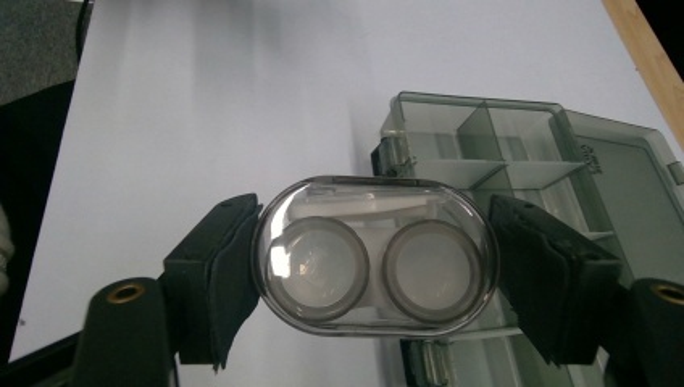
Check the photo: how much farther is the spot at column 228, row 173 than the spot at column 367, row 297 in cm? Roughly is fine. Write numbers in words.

Fourteen centimetres

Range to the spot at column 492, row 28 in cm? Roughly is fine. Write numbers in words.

Thirty-four centimetres

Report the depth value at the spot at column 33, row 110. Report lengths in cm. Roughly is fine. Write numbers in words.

Thirty centimetres

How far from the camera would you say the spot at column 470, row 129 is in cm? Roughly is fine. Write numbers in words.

Twenty-five centimetres

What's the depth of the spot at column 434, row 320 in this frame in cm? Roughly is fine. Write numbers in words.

Eight centimetres

